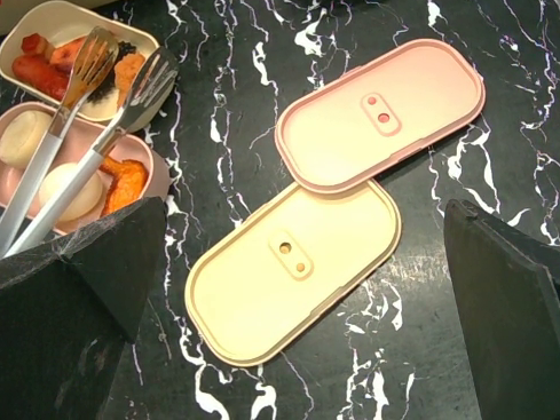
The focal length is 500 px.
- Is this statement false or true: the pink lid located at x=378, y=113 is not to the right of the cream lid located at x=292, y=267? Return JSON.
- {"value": "false"}
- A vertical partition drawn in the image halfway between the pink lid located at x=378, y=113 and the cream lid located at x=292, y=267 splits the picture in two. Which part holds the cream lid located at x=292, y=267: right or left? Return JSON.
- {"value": "left"}
